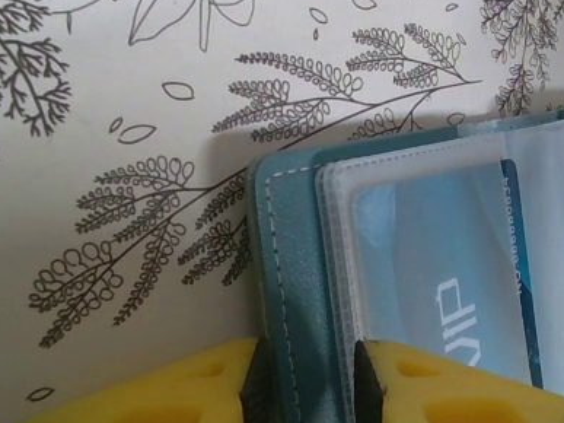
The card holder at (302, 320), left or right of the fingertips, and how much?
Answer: 0.1 inches left
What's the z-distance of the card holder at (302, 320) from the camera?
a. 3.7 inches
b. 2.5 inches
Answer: a
